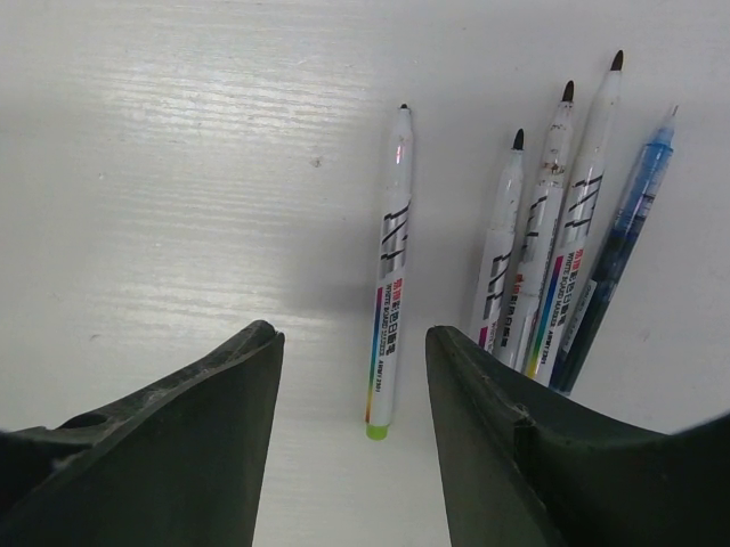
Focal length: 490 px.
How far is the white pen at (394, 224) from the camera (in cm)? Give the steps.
Physical size ≈ 13.3 cm
Edge pixels: (377, 439), (405, 104)
Apparent size = √((405 − 377)² + (439 − 104)²) = 336 px
Distance from the camera = focal length × physical size ÷ apparent size = 490 × 13.3 ÷ 336 = 19.4 cm
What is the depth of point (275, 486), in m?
0.218
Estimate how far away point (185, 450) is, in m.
0.071
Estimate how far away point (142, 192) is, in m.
0.185
